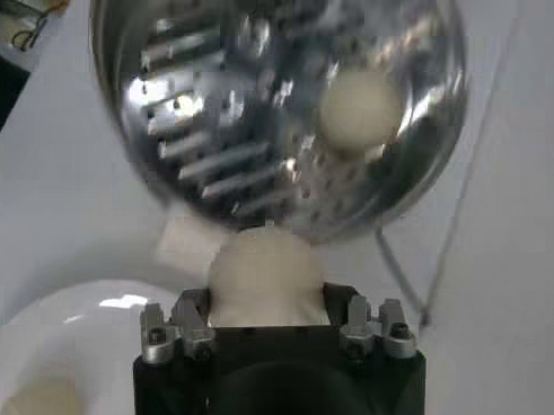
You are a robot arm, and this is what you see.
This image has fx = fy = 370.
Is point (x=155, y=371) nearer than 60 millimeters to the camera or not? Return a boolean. False
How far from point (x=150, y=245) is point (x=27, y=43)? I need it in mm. Somewhere around 919 millimeters.
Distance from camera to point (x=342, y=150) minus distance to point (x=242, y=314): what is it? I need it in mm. Point (x=342, y=150) is farther by 125 millimeters.
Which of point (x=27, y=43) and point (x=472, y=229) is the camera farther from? That would be point (x=27, y=43).
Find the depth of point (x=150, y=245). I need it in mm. 454 millimeters, roughly.
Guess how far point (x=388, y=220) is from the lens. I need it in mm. Maybe 285 millimeters.
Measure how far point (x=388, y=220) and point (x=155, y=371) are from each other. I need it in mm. Roughly 203 millimeters in a straight line.
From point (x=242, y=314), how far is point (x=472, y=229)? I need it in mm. Just about 440 millimeters.
